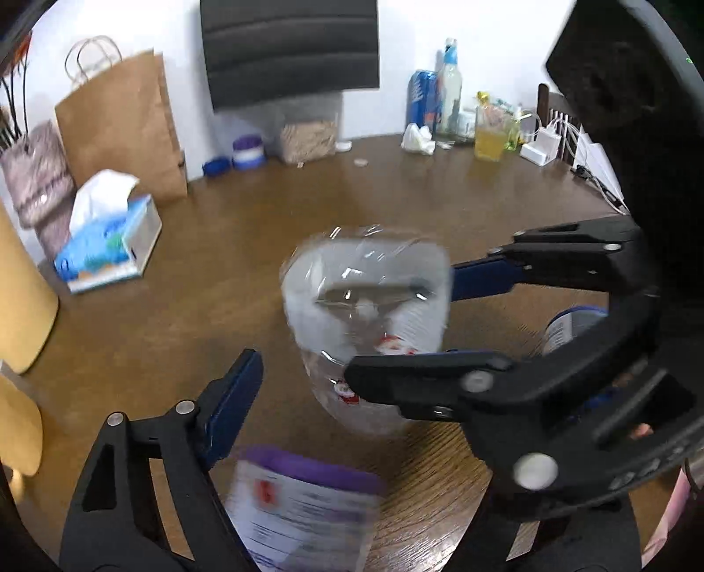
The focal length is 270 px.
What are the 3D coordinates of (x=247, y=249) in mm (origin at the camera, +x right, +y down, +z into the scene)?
(-103, -31, 262)

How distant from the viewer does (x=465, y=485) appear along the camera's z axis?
0.369 ft

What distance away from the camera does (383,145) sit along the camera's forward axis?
49.1 centimetres

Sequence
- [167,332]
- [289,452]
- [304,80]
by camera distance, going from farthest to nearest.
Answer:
[304,80] > [167,332] > [289,452]

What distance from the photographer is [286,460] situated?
128 mm

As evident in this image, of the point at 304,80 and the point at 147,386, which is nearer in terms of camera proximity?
the point at 147,386

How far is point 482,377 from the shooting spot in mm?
57

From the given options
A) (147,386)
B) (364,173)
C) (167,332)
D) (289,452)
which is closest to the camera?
(289,452)

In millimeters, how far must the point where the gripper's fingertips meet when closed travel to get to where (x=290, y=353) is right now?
66

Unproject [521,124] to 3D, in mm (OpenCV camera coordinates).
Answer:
(483, -436, 558)

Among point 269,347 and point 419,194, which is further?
point 419,194

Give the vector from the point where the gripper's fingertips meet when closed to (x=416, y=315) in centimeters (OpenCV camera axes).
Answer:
(2.6, -2.1, -2.8)

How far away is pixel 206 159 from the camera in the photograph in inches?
16.43

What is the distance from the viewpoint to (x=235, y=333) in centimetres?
19.1

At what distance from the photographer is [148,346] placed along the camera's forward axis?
0.576 ft

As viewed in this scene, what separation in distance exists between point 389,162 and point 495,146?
0.240 m

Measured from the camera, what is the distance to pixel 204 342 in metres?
0.183

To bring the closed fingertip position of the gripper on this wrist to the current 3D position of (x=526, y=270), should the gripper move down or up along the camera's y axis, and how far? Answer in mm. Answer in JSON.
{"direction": "up", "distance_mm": 39}

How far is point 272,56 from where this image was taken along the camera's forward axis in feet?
0.853

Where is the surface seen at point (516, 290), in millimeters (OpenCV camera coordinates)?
(156, 11, 219)

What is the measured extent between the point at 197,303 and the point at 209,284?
2.3 centimetres

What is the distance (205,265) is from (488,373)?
0.262 meters

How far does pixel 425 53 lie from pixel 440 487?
74.1cm

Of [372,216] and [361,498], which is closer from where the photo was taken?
[361,498]

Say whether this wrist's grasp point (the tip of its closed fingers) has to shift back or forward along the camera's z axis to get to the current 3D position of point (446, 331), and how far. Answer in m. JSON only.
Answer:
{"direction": "forward", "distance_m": 0.061}

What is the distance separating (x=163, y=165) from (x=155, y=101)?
107 millimetres

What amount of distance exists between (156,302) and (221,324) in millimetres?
83
